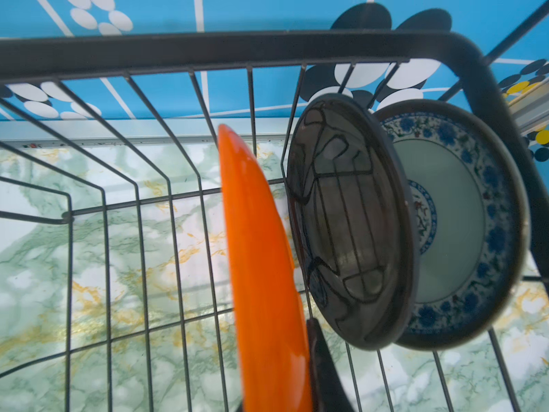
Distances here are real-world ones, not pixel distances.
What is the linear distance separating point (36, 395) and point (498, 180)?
0.337 metres

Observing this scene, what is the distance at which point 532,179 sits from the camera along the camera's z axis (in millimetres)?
93

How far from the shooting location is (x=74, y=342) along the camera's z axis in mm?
200

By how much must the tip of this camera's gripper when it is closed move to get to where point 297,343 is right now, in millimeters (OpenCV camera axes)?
(0, -20, -44)

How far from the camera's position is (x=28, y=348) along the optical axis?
0.645 feet

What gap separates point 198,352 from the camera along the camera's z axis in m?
0.206

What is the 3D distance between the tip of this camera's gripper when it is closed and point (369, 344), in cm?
5.7

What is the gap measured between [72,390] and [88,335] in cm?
3.7

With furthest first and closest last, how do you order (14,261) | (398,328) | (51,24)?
(14,261) > (51,24) > (398,328)

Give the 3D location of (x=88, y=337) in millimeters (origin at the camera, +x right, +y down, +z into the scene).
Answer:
(-155, 102, 201)

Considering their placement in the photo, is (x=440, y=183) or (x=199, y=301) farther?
(x=199, y=301)

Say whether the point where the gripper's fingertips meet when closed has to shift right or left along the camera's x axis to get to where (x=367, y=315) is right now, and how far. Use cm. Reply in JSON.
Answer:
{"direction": "right", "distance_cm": 4.7}

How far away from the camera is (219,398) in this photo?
20.0 cm

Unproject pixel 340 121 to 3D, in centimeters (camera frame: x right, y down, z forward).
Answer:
(3.7, -4.4, 12.6)

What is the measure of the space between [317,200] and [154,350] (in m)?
0.182

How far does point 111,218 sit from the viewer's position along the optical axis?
8.79 inches

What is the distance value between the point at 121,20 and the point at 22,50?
13.3cm

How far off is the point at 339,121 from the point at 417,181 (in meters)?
0.070

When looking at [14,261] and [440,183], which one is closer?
[440,183]

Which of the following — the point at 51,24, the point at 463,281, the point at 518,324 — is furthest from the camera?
the point at 518,324

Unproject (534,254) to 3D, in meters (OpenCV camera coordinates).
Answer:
(0.115, 0.020, 0.096)

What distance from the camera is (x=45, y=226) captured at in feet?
0.712

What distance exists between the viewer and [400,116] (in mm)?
150

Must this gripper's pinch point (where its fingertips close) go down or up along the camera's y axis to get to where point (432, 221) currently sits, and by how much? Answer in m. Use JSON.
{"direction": "up", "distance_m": 0.040}

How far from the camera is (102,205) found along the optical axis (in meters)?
0.210

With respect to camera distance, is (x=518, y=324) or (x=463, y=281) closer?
(x=463, y=281)

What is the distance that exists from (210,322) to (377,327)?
151 mm
